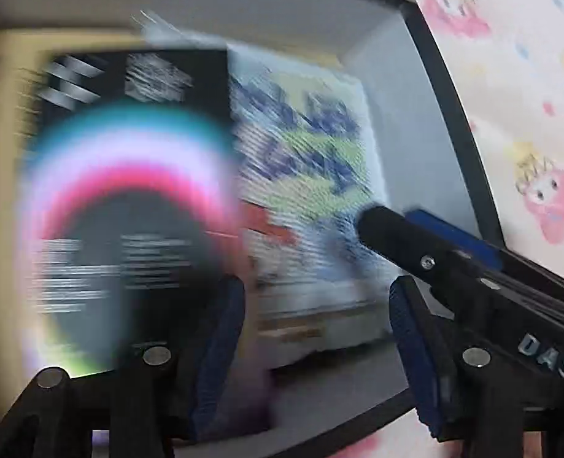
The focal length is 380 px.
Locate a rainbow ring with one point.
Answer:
[127, 206]

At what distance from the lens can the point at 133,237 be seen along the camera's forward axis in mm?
144

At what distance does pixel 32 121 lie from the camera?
0.13 m

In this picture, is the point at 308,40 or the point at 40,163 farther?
the point at 308,40

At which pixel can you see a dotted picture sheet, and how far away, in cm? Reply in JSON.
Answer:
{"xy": [311, 150], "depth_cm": 21.5}

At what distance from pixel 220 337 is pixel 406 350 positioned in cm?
4.9

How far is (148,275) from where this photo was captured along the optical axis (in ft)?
0.47

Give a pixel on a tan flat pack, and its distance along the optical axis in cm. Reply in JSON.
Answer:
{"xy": [3, 77], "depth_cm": 12.9}

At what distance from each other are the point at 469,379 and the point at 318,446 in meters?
0.08

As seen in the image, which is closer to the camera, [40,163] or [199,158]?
[40,163]

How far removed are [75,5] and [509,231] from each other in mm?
337

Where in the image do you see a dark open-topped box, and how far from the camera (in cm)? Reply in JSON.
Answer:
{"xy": [437, 70], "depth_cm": 21.6}

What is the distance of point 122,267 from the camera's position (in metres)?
0.14

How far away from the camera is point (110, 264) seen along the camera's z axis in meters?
0.14

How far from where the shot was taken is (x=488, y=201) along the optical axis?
202mm

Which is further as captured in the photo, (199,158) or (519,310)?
(199,158)

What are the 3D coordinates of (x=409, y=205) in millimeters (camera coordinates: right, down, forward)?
(85, -15, 244)

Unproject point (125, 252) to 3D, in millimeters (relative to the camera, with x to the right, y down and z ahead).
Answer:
(-62, 10, 141)

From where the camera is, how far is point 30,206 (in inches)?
5.06

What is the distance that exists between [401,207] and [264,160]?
0.333 ft

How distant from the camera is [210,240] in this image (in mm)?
157
